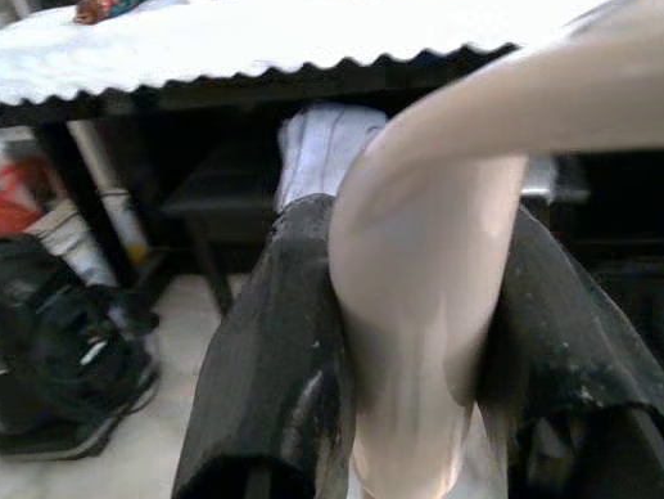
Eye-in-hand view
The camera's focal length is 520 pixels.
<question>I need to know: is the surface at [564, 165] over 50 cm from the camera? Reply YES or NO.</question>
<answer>YES</answer>
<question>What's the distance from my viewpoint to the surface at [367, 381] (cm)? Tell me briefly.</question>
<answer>7.3 cm from the camera.</answer>
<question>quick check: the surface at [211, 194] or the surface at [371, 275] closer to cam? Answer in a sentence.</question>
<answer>The surface at [371, 275] is closer to the camera.</answer>
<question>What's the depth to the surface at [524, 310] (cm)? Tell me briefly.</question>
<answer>6.3 cm or so.</answer>
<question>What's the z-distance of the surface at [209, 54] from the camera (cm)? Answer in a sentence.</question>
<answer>I'd estimate 76.6 cm.</answer>
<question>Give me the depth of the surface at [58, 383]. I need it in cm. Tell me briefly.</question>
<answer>Approximately 92.3 cm.</answer>
